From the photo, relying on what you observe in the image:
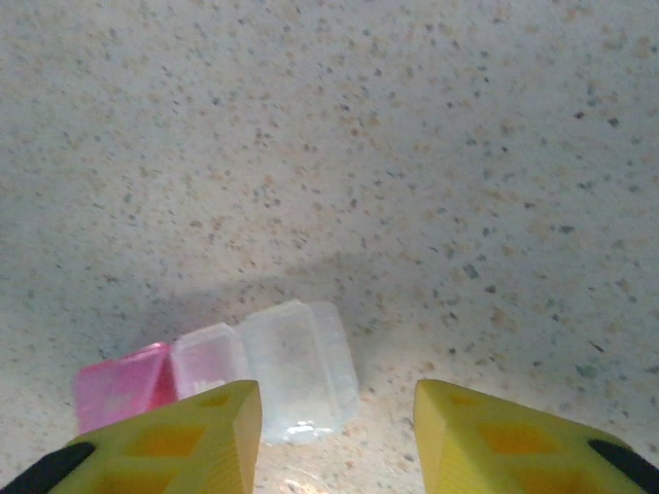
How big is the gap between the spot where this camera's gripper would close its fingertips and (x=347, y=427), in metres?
0.050

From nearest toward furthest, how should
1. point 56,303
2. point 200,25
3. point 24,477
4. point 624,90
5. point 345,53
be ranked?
point 24,477, point 624,90, point 345,53, point 200,25, point 56,303

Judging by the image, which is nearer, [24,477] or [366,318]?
[24,477]

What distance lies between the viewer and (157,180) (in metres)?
0.179

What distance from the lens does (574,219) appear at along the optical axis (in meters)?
0.111

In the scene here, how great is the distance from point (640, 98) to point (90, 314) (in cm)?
22.8

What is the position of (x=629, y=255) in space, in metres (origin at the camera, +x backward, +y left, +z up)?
(-0.106, -0.079, -0.001)

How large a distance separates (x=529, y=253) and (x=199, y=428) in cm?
9.7

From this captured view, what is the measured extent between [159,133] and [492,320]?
157 mm

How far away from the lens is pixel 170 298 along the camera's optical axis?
0.172m

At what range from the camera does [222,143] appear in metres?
0.164

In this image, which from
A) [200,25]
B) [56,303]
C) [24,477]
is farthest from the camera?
[56,303]

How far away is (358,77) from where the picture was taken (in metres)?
0.141

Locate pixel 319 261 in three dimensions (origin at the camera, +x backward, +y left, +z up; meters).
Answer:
(-0.143, 0.004, -0.004)

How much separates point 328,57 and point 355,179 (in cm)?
4.7

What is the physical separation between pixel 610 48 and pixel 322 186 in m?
0.093

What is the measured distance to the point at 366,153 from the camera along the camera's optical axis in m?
0.138

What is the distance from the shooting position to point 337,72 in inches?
5.68

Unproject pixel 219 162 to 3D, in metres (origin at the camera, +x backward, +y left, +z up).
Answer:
(-0.165, 0.045, 0.036)

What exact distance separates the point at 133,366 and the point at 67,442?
0.282 ft

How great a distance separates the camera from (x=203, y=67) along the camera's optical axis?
0.171 meters

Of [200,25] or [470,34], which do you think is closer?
[470,34]

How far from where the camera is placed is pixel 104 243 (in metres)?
0.191

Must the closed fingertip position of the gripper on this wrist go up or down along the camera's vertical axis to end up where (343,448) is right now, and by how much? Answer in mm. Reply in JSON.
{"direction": "down", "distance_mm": 32}

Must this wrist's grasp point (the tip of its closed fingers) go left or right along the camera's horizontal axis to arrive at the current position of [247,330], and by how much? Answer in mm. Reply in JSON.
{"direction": "left", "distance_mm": 28}

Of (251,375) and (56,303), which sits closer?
(251,375)

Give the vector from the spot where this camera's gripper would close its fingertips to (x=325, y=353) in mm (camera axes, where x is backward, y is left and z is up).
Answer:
(-28, 3, 4)
